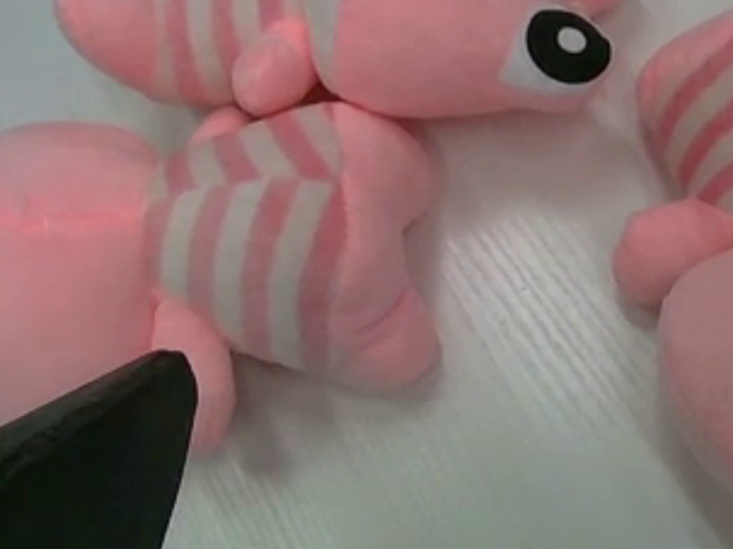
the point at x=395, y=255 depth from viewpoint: 31 cm
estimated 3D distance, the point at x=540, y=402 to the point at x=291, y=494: 9 cm
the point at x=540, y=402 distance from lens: 33 cm
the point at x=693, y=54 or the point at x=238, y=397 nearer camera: the point at x=693, y=54
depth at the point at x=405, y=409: 34 cm
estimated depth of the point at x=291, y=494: 34 cm
